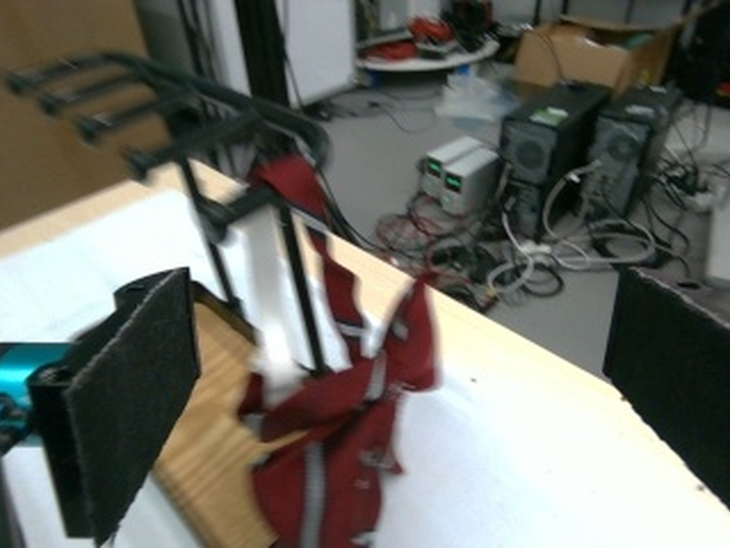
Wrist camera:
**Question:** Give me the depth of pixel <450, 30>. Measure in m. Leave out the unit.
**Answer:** 2.64

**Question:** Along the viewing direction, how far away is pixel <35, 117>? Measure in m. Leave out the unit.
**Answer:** 1.58

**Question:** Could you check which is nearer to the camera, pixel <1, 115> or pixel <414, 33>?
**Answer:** pixel <1, 115>

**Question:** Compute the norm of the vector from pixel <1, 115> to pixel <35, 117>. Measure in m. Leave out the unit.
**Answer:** 0.09

